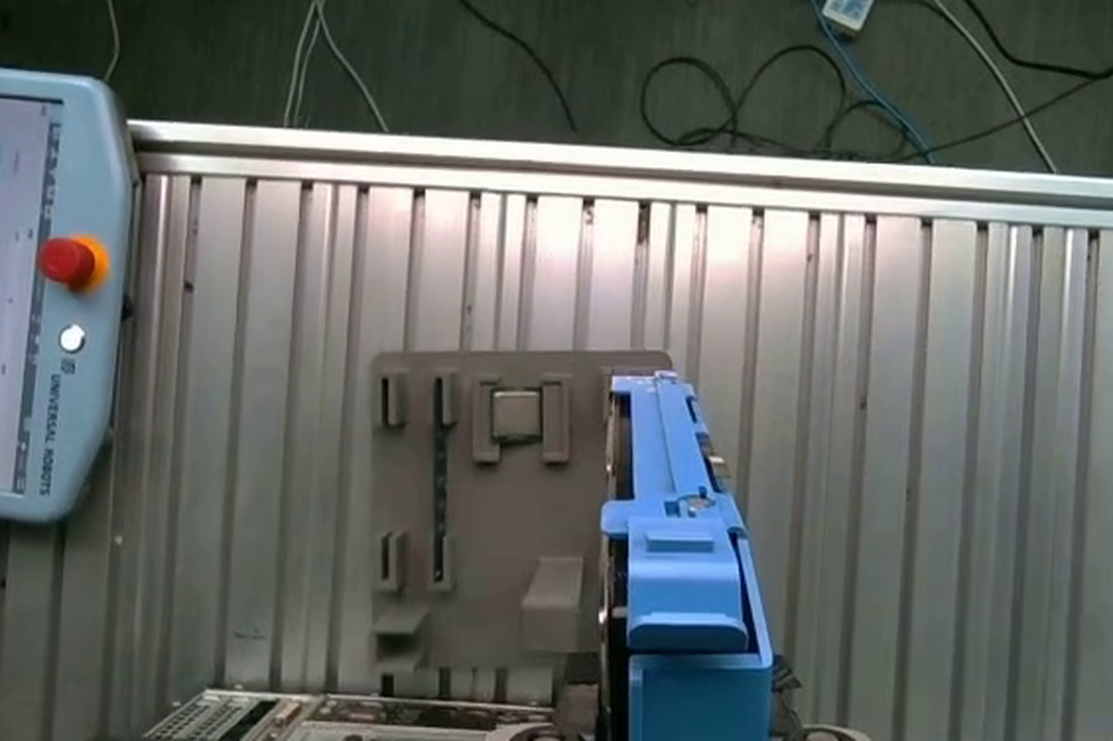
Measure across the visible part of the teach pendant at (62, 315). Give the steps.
True size ≈ 29.3 cm
Edges: (62, 73), (62, 519)
Size in pixels = 519 - 73 = 446 px
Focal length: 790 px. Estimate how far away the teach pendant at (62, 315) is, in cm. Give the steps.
Depth = focal length · true size / size in pixels = 790 · 29.3 / 446 = 51.9 cm
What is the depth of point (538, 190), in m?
0.549
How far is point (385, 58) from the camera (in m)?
1.360
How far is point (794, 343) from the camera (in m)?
0.547
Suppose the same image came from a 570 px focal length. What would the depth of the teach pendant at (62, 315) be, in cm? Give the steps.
Depth = focal length · true size / size in pixels = 570 · 29.3 / 446 = 37.4 cm
